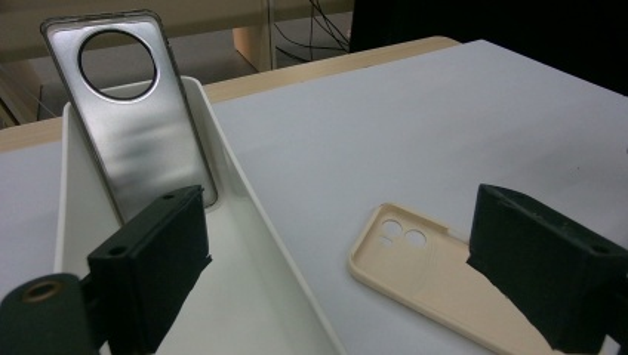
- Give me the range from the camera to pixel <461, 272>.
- About 25cm from the camera.
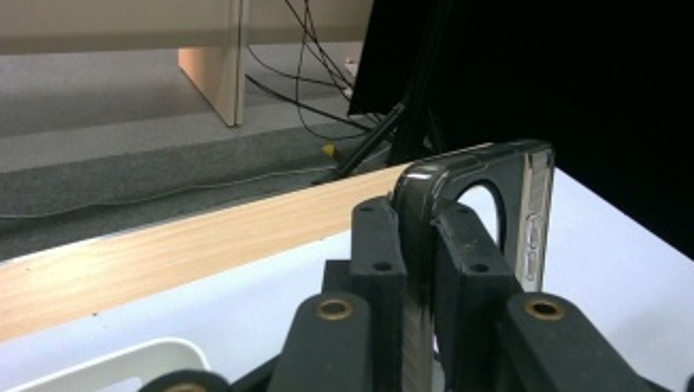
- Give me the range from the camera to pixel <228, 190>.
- About 155cm from the camera.
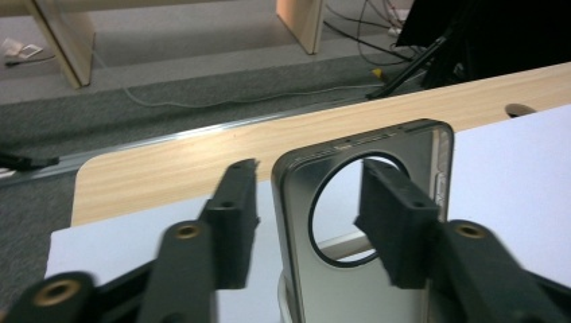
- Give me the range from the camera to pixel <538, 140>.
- About 34cm from the camera.
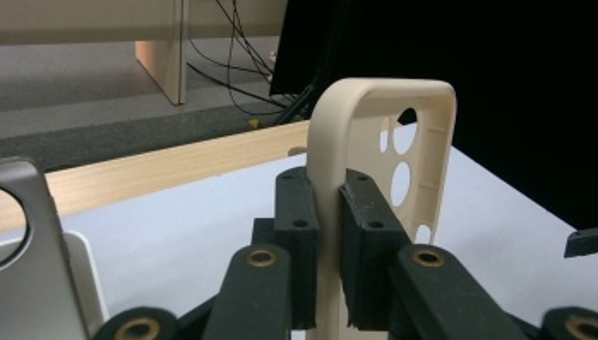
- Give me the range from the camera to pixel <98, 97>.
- About 174cm from the camera.
